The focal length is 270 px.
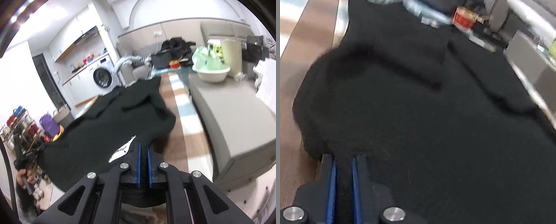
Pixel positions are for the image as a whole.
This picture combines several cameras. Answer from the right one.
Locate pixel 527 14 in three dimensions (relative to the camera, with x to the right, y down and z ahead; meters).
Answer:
(1.336, -1.064, 2.787)

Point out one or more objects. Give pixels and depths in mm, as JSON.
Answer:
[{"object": "black knit sweater", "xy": [460, 133], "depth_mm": 327}]

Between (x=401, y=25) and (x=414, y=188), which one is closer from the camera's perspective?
(x=414, y=188)

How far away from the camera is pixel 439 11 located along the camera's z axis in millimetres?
1420

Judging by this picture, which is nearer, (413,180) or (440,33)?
(413,180)

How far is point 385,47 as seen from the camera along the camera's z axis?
0.386 m

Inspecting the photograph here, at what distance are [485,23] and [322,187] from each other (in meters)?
1.646

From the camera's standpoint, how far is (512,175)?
1.022ft

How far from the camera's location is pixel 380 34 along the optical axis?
42.5cm

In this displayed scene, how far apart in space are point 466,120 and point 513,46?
1.262 metres

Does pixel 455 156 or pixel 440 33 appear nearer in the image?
pixel 455 156

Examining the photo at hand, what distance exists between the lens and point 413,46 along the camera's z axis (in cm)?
44.2

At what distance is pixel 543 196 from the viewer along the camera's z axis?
0.306m

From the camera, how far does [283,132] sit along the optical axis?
0.727ft

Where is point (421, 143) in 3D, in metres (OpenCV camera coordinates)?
(0.004, 0.032, 0.275)

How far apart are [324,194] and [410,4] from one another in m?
1.477

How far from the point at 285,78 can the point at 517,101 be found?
1.337 feet

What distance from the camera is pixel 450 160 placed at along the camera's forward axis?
0.910 ft
